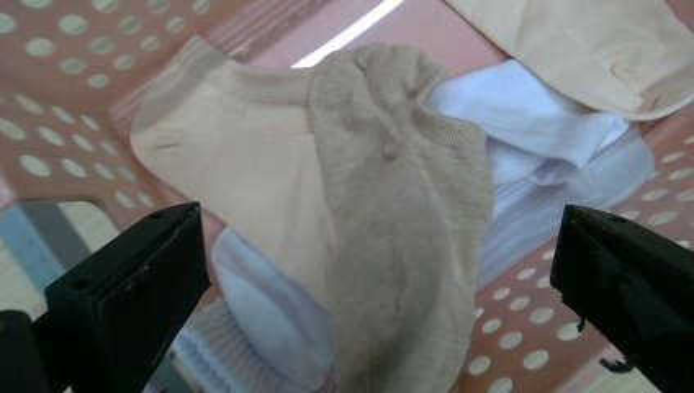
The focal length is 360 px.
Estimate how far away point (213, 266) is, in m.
0.165
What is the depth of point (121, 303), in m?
0.060
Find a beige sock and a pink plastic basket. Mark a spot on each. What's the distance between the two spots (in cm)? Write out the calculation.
Beige sock: pixel (403, 159), depth ~ 14.9 cm
Pink plastic basket: pixel (85, 49), depth ~ 14.8 cm
Difference in the image plane ~ 14.1 cm
Depth difference = 14.9 - 14.8 = 0.1 cm
Total distance = sqrt(difference in the image plane**2 + depth difference**2) = sqrt(14.1**2 + 0.1**2) = 14.1 cm
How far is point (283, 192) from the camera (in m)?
0.175
